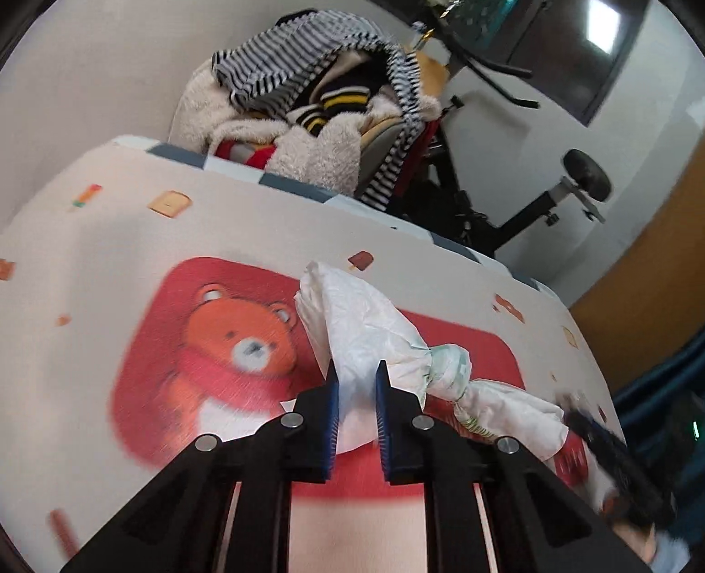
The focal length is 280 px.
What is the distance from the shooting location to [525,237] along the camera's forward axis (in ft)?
3.31

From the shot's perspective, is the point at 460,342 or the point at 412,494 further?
the point at 460,342

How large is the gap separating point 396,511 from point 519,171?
1209 mm

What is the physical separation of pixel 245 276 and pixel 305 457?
0.19 meters

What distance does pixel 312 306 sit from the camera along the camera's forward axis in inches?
5.97

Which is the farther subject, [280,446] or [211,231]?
[211,231]

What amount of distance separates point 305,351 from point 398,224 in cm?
26.3

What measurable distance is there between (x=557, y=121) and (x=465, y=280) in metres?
1.01

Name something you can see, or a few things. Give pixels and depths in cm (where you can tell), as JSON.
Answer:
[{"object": "printed table cover", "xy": [106, 246]}, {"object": "exercise bike", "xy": [542, 200], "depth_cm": 72.3}, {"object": "crumpled white wrapper", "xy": [357, 329], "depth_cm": 13.6}]

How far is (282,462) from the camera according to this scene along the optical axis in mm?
60

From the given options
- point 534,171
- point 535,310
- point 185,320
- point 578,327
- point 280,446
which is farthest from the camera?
point 534,171

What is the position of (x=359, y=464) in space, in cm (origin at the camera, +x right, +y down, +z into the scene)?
(0.4, 11.7, 15.9)

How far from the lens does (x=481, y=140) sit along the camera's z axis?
3.273ft

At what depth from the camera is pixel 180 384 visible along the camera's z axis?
0.485 feet

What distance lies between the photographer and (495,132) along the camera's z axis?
0.95m

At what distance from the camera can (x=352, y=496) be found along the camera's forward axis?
0.465 feet

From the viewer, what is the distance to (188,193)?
0.27 meters

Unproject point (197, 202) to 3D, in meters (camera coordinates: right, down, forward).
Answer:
(-0.168, -0.092, 0.264)
